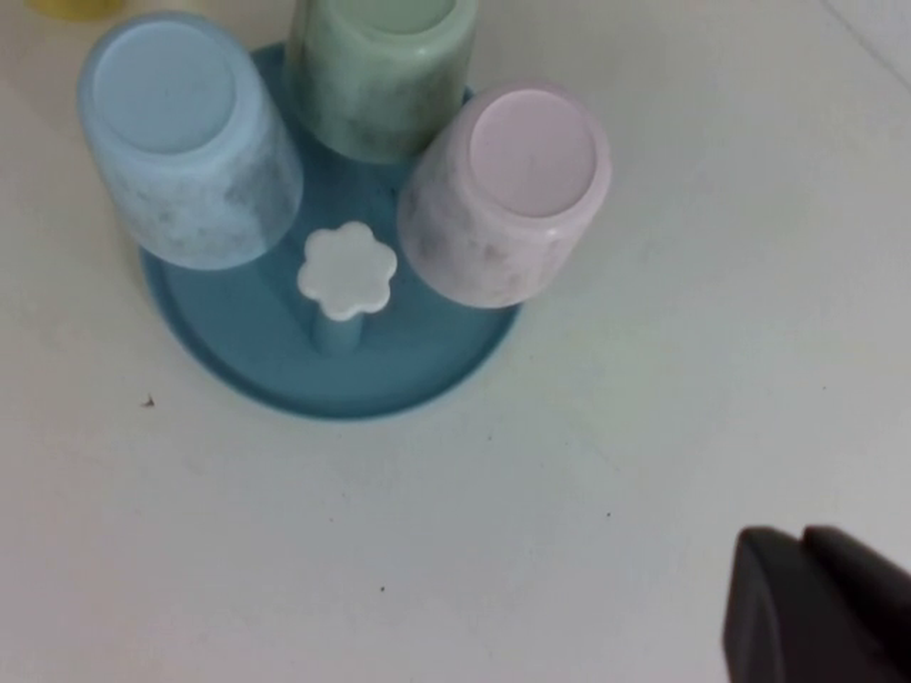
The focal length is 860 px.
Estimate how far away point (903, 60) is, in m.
0.495
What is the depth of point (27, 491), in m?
0.390
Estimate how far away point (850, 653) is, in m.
0.084
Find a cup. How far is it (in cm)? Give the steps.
Pixel: (188, 138)
Edges: (105, 180), (272, 103)
Apparent size = √((272 - 105)² + (180 - 103)²) = 184 px
Physical size ≈ 6.1 cm
Depth = focal length × physical size / apparent size = 860 × 6.1 / 184 = 28.5 cm
